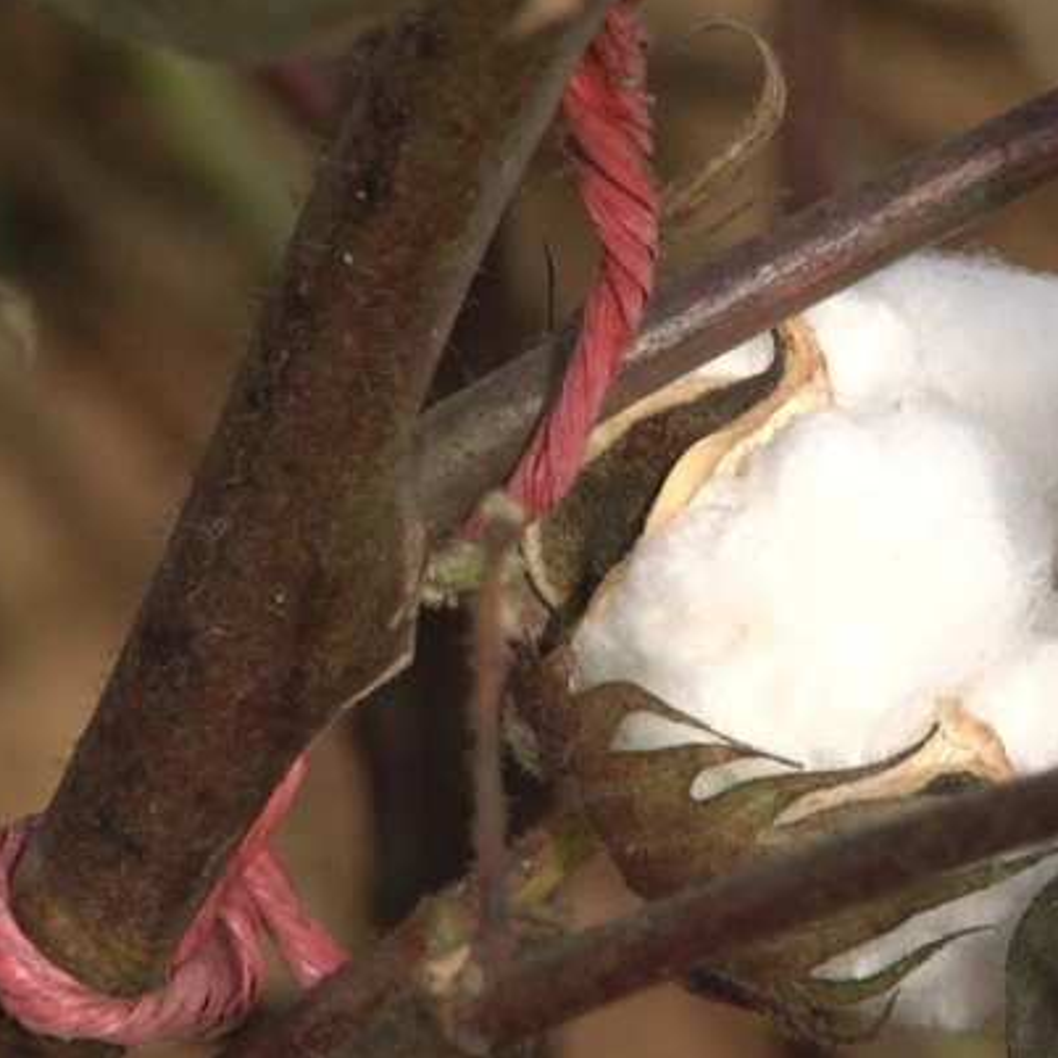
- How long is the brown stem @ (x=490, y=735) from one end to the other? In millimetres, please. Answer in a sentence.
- The maximum extent of the brown stem @ (x=490, y=735) is roughly 34 millimeters.
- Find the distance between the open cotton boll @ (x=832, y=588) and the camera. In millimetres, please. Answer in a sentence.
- The open cotton boll @ (x=832, y=588) has a depth from the camera of 332 millimeters.
